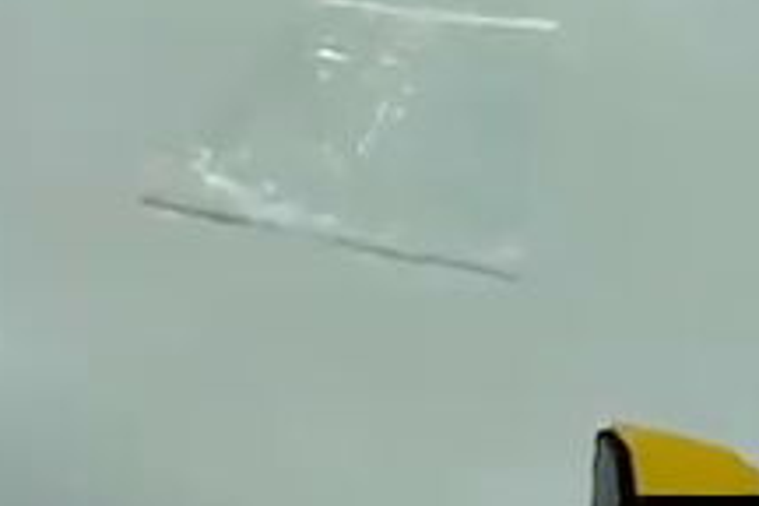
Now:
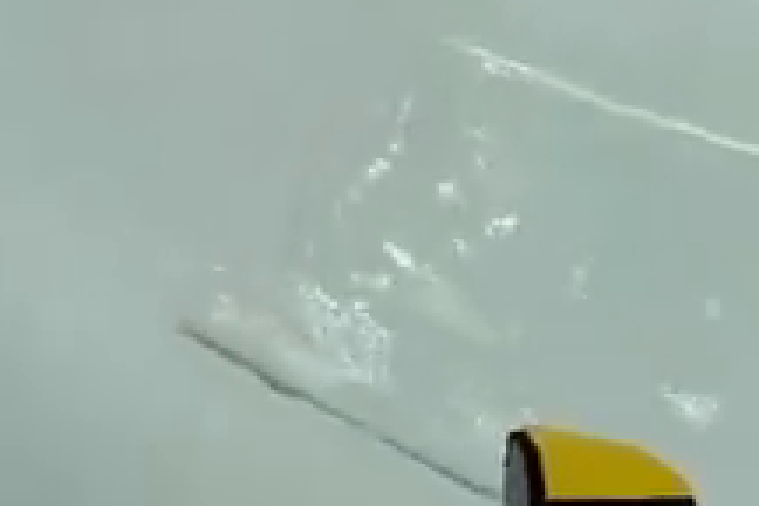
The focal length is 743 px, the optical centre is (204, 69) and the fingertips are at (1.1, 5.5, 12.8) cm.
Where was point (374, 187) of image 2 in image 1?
[254, 139]
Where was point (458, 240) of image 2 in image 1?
[337, 169]
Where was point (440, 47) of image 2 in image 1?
[297, 19]
